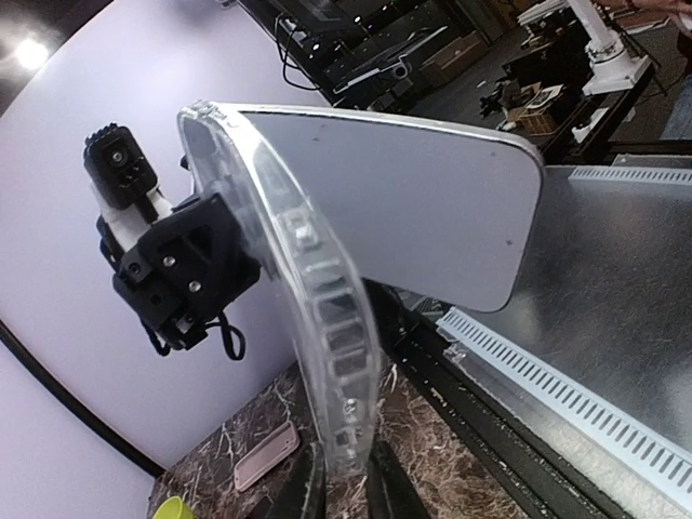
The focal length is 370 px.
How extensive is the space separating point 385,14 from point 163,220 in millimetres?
6419

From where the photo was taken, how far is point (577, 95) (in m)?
2.489

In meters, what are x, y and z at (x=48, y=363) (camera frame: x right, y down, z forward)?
(-0.765, 0.273, 0.749)

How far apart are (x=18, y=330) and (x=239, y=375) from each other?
0.624 meters

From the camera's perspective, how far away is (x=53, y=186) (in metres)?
0.679

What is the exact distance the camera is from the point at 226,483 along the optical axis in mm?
588

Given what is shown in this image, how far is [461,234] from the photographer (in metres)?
0.116

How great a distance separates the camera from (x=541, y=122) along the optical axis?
8.292ft

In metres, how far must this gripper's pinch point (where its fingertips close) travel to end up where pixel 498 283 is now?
0.077

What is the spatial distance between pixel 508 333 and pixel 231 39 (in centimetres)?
78.9

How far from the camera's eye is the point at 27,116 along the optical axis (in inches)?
24.56

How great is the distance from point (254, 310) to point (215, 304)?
638 mm

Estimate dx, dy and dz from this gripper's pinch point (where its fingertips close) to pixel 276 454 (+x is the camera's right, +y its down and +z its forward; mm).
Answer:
(-105, 273, 471)

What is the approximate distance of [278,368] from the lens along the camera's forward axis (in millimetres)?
864

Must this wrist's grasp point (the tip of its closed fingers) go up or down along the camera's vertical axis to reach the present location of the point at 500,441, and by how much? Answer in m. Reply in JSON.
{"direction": "down", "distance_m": 0.134}

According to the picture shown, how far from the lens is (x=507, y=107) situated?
10.086ft

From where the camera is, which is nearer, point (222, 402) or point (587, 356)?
point (587, 356)

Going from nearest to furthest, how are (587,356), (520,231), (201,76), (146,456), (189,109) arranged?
(520,231) → (189,109) → (587,356) → (201,76) → (146,456)

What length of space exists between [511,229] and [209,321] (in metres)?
0.178

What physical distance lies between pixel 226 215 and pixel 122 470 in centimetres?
97.0

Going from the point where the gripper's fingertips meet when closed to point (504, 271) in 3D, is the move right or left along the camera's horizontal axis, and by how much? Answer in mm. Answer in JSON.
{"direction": "right", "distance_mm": 54}

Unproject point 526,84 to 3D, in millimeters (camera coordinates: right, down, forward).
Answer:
(1810, -1683, 2967)

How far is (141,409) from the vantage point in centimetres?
82.9

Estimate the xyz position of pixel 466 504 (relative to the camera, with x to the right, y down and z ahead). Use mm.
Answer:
(127, 240, 296)

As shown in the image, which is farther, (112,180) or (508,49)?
(508,49)

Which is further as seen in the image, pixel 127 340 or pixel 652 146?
pixel 127 340

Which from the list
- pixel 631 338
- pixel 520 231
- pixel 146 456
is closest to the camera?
pixel 520 231
